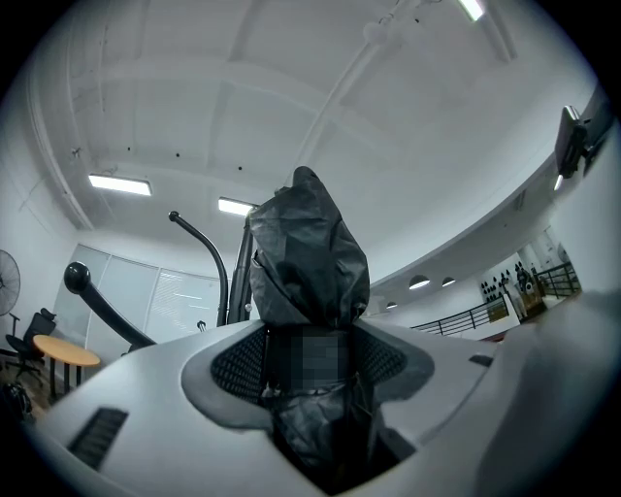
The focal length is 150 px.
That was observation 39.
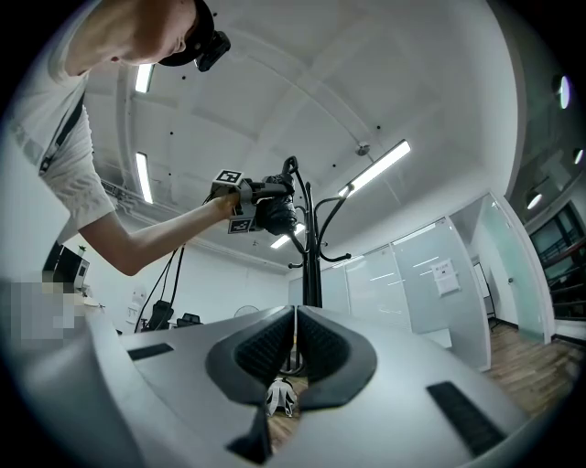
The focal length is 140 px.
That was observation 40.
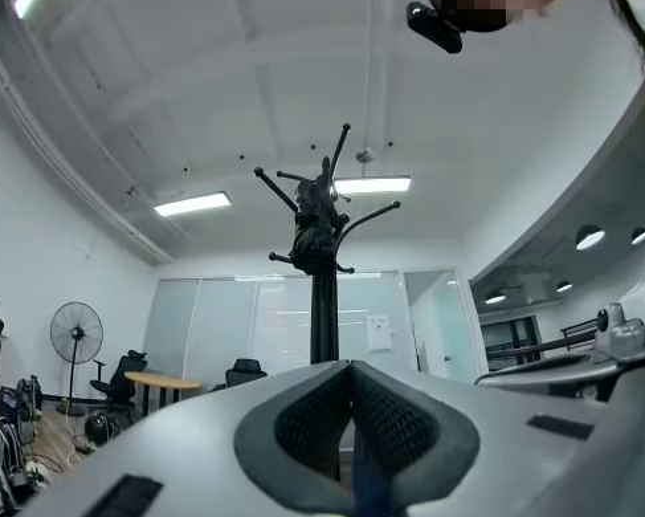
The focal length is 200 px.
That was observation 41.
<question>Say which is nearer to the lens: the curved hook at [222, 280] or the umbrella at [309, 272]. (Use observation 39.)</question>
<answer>umbrella</answer>
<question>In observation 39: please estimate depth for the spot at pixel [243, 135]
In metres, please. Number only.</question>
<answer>1.73</answer>
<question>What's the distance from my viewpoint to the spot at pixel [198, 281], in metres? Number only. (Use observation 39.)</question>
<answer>2.12</answer>
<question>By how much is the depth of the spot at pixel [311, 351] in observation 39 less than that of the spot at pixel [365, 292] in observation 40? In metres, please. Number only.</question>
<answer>2.37</answer>
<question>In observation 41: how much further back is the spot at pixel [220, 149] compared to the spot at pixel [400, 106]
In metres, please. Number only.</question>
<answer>0.67</answer>
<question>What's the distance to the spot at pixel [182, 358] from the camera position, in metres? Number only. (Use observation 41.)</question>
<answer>2.78</answer>
